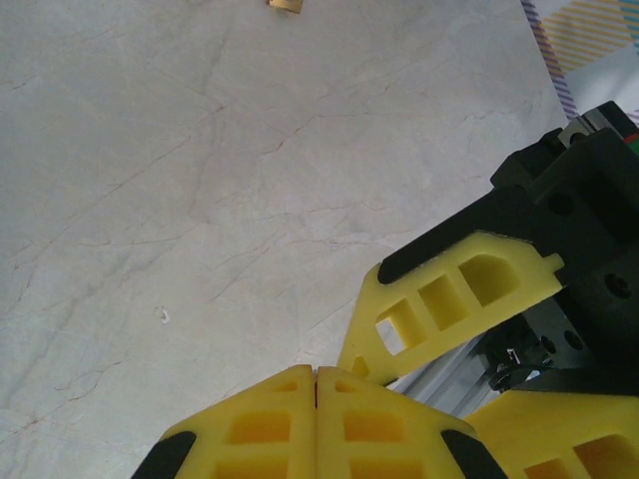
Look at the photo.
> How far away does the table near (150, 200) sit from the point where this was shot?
Around 266 millimetres.
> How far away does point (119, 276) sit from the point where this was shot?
Around 252 millimetres.
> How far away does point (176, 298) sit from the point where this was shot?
Around 268 millimetres.
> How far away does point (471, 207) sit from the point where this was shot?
Around 91 millimetres.
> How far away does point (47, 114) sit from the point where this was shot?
Around 243 millimetres.
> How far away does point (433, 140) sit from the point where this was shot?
Around 412 millimetres.
